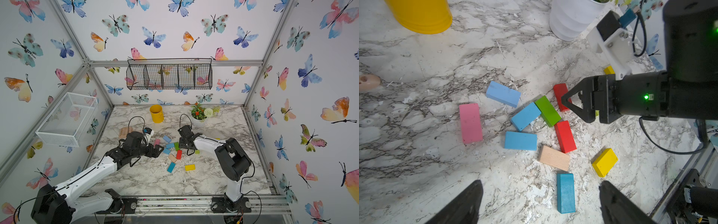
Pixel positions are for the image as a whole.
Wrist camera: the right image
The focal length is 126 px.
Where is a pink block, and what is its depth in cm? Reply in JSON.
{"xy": [470, 123], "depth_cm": 20.6}
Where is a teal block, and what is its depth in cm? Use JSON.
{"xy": [565, 193], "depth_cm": 22.9}
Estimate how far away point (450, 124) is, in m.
0.210
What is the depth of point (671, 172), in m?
0.366
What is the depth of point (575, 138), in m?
0.286
